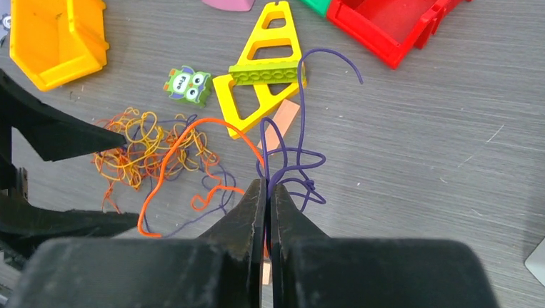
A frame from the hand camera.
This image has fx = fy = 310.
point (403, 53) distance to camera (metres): 0.36
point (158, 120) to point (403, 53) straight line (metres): 0.35
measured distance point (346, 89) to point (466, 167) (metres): 0.17
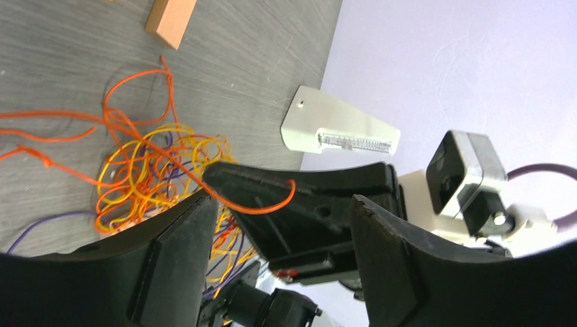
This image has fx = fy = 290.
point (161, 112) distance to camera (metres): 0.26
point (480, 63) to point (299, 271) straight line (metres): 0.65
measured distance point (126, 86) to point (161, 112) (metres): 0.04
